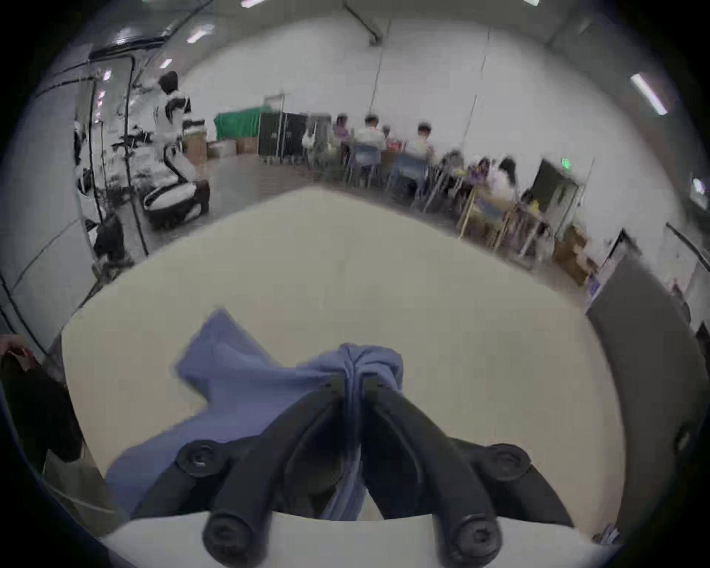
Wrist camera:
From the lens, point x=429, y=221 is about 2.76 m away.
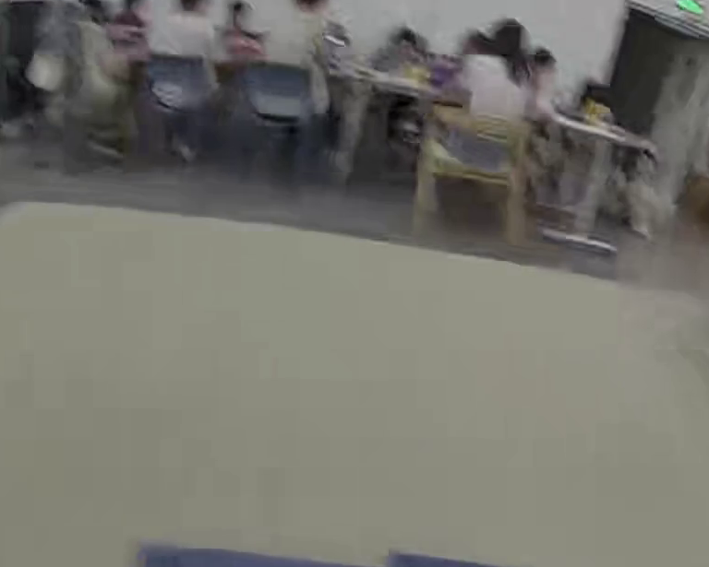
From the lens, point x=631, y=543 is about 0.48 m away.
